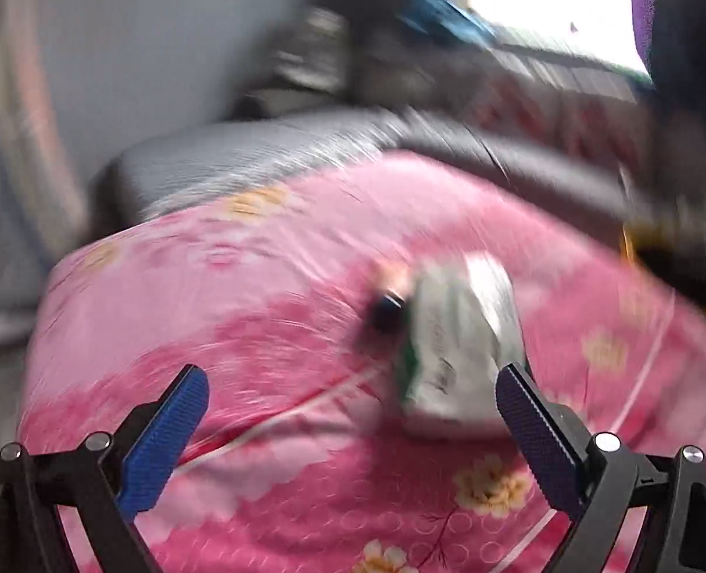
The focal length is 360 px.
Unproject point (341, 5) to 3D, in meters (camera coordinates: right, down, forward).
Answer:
(-0.081, -1.842, 1.815)

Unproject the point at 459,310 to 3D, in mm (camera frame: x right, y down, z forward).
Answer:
(82, 19, 267)

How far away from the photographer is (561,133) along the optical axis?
1169mm

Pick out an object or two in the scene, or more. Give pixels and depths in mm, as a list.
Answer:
- pack [456,346]: 243 mm

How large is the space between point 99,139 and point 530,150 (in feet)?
6.400

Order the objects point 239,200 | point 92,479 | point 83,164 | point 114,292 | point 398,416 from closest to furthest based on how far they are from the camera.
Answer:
point 92,479, point 398,416, point 114,292, point 239,200, point 83,164

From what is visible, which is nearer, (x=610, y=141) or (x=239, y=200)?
(x=239, y=200)

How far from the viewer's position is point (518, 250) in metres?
0.404

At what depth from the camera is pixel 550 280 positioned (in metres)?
0.358

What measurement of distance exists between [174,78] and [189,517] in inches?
76.18

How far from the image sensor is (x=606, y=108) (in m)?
0.983

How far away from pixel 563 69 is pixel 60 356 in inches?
73.78

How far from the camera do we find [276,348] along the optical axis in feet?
1.013

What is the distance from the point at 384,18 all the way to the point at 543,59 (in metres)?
1.375

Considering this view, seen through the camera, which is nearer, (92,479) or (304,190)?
(92,479)

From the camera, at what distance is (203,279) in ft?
1.277

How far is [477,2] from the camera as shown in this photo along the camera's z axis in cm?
165.4

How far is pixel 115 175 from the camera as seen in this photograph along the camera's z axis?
1.259m
